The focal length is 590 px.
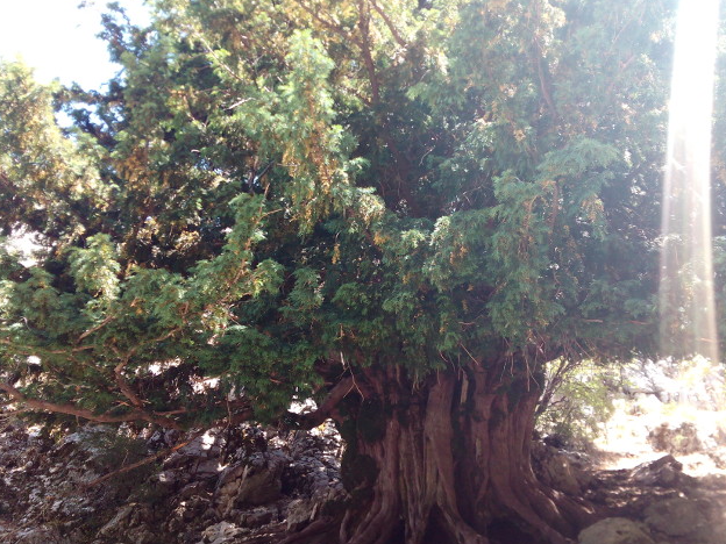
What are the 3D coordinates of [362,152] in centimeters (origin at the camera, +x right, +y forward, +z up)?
(0, 734, 148)

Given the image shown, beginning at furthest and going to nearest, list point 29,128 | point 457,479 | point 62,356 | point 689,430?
point 689,430 > point 457,479 > point 29,128 > point 62,356

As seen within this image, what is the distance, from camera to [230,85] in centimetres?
724

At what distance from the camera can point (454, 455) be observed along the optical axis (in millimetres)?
8617

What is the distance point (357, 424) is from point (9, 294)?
16.0ft

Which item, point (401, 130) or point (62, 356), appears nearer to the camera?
point (62, 356)

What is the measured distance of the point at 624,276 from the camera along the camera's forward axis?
6.45m

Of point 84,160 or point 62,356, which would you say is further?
point 84,160

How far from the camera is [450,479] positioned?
322 inches

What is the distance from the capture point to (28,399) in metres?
6.35

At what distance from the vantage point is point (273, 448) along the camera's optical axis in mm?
13303

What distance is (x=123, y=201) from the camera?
24.4 ft

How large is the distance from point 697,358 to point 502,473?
315 centimetres

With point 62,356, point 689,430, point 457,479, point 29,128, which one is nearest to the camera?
point 62,356

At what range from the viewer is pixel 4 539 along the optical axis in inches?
383

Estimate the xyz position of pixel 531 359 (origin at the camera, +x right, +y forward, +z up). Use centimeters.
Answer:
(234, 814, -122)

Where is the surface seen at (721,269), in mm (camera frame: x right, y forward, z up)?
(3466, 5524, 27)

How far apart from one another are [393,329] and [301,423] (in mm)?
2402

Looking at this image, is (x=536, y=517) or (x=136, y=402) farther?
(x=536, y=517)

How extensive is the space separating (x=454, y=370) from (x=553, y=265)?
272 centimetres

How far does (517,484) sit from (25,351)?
6577mm

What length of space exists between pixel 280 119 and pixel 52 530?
8.36m

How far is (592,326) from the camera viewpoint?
21.2 ft
